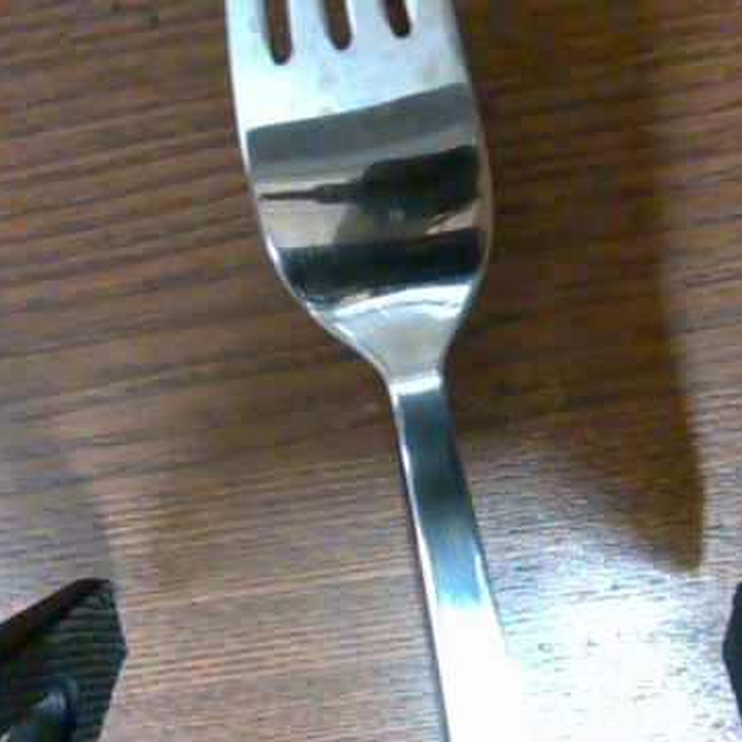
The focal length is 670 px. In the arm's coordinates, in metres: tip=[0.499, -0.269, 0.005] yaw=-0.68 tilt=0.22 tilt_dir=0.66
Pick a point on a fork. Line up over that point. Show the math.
Fork: pixel (361, 126)
Where the gripper would land: (413, 588)
Gap right in the picture ≈ -0.006 m
Gap up in the picture ≈ 0.065 m
Picture right, in the arm's axes = (cos(yaw), sin(yaw)) = (cos(-0.68), sin(-0.68)) = (0.778, -0.629)
Picture up, in the arm's axes = (-sin(yaw), cos(yaw)) = (0.629, 0.778)
Move = gap right × picture right + gap up × picture up = -0.006 × (0.778, -0.629) + 0.065 × (0.629, 0.778) = (0.036, 0.054) m
Goal = tip + move = (0.499, -0.269) + (0.036, 0.054) = (0.535, -0.215) m
Distance to move = √(0.036² + 0.054²) = 0.065 m
Lined up before moving (within 0.02 m)? 0.065 ≥ 0.02, so no
